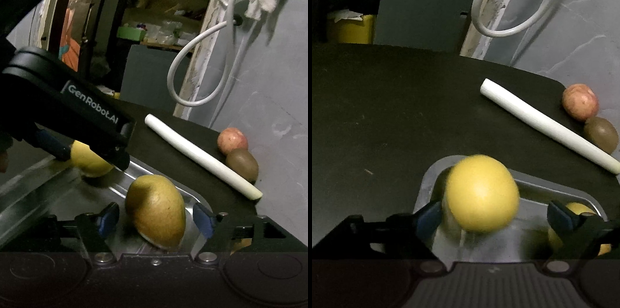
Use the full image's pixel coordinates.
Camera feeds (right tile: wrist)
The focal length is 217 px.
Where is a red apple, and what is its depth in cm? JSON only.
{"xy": [580, 101], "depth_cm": 33.3}
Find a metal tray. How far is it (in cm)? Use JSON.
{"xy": [430, 180], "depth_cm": 17.9}
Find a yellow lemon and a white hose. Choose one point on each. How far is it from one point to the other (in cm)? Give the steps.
Yellow lemon: at (483, 193), depth ≈ 14.1 cm
White hose: at (497, 33), depth ≈ 48.1 cm
Offset in the image plane ≈ 32.3 cm
Depth offset = 48.1 − 14.1 = 34.0 cm
Distance = √(offset in the image plane² + depth offset²) = √(32.3² + 34.0²) = 46.9 cm
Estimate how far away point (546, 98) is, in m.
0.364
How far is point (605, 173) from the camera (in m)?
0.311
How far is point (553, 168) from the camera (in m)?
0.269
